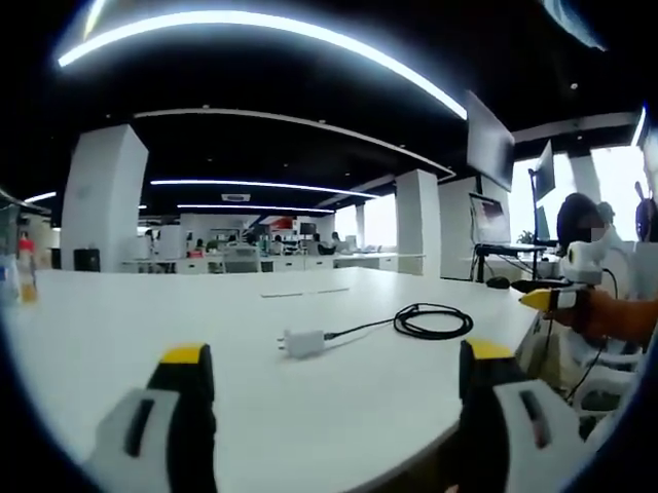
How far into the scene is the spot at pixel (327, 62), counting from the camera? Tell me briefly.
Somewhere near 1659 mm.

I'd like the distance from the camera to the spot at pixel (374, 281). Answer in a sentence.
The camera is 878 mm from the spot at pixel (374, 281).

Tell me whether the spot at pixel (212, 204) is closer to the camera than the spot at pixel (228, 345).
Nope.

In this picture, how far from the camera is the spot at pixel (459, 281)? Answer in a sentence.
I'd estimate 767 mm.

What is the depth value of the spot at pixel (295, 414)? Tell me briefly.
Roughly 146 mm.

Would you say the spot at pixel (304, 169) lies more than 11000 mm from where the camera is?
Nope.

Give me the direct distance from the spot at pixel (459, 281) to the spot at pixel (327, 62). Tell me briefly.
roughly 2334 mm

